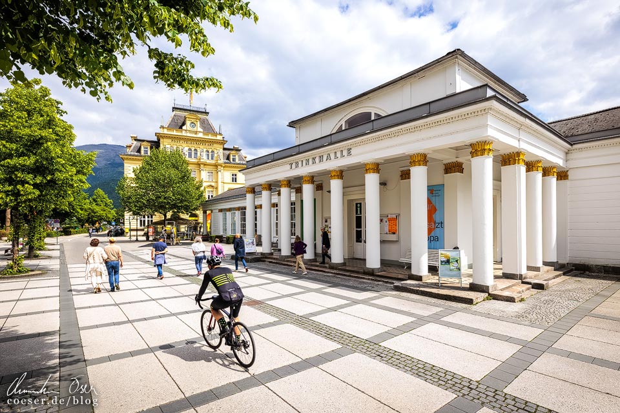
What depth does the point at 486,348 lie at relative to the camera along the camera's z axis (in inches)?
221

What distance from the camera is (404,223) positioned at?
14.5m

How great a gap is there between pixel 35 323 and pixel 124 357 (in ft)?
11.7

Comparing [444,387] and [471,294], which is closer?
[444,387]

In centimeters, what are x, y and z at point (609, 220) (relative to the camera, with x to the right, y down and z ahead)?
(1275, 59, 1312)

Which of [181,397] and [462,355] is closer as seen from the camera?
[181,397]

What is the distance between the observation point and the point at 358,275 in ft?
41.1

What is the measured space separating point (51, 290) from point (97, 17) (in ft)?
32.7

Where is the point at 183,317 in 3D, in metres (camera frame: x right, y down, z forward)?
(-3.09, 2.72, 7.54)

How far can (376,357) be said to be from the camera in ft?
17.3

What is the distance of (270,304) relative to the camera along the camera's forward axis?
345 inches

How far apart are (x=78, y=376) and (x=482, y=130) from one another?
35.0 feet

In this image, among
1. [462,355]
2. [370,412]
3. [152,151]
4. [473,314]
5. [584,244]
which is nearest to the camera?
[370,412]

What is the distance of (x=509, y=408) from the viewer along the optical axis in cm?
388

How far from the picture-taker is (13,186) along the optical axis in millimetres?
12719

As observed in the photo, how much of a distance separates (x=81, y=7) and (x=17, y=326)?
692 cm

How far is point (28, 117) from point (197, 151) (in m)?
41.2

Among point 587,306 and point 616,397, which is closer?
point 616,397

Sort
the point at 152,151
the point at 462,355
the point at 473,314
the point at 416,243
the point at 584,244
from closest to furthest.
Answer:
the point at 462,355 → the point at 473,314 → the point at 416,243 → the point at 584,244 → the point at 152,151

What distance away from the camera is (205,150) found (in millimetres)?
54438

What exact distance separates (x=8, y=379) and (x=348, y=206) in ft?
48.0

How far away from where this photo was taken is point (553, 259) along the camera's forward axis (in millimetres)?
13383

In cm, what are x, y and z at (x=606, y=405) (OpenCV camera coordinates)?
(374, 251, 388)
